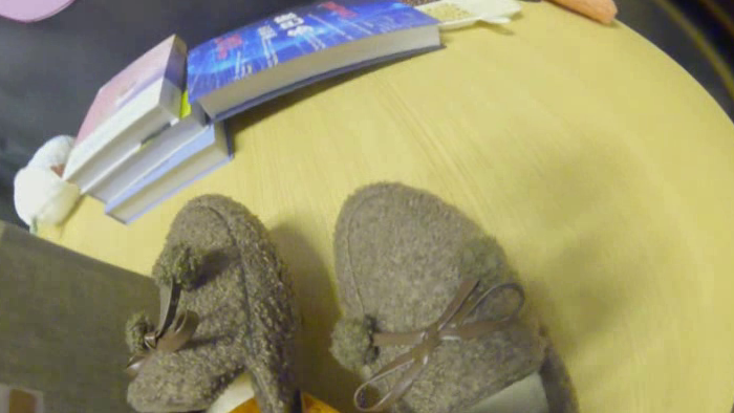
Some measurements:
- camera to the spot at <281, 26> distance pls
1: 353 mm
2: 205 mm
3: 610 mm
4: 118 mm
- 1
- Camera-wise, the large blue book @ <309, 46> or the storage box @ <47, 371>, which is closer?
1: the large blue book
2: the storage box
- 2
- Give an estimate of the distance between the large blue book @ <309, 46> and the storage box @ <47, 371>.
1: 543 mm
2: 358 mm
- 2
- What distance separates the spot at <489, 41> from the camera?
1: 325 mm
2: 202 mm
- 1
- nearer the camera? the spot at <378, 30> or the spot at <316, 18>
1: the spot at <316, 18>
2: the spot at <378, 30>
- 2
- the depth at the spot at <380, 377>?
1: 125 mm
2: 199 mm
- 1
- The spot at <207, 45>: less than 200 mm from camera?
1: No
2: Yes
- 1
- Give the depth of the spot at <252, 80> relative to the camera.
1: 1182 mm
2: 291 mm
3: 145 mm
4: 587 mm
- 2
